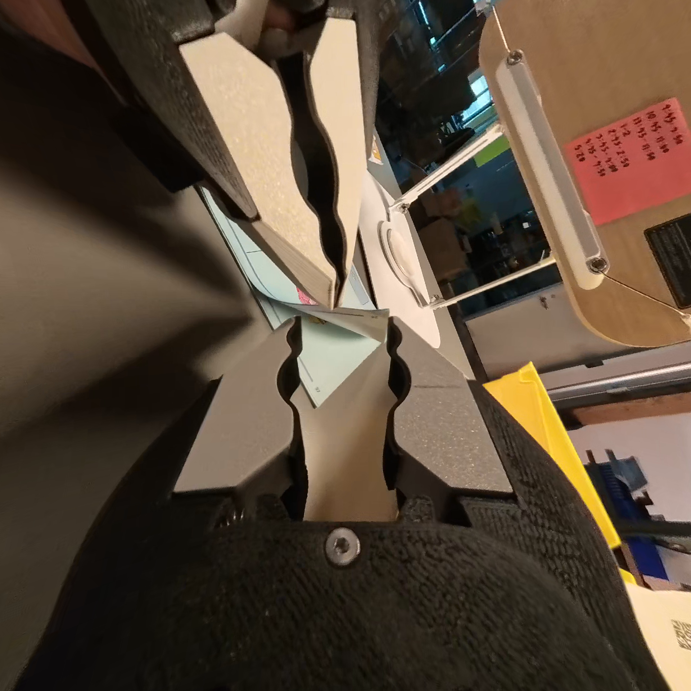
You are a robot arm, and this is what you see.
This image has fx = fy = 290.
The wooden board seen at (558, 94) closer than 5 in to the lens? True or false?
False.
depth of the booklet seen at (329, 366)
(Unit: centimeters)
Roughly 18.8 cm.
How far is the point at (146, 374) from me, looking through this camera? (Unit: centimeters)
About 10.5 cm from the camera.
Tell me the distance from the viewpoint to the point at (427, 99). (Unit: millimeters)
Maybe 3042 mm.
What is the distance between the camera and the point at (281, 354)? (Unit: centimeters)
It's about 10.6 cm away.
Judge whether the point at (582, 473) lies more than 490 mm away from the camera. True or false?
False.
